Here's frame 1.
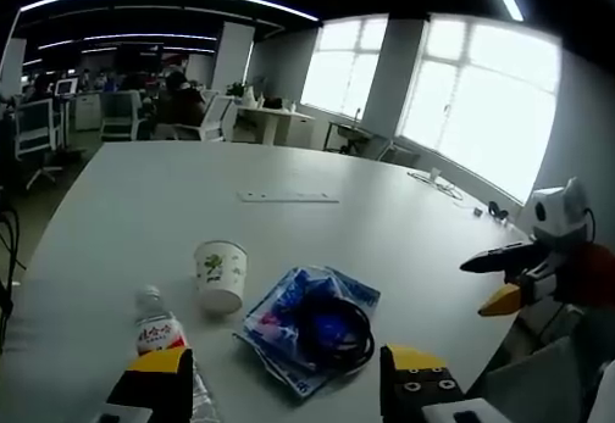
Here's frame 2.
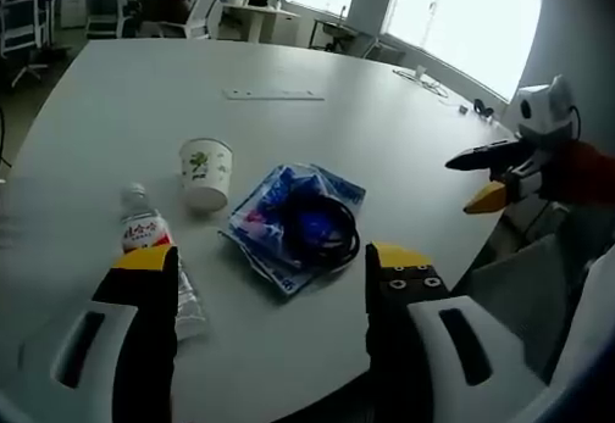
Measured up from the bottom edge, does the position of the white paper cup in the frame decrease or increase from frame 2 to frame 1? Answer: Decrease
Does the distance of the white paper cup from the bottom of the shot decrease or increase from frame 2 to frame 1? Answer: Decrease
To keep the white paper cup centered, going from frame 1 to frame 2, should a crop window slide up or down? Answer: Up
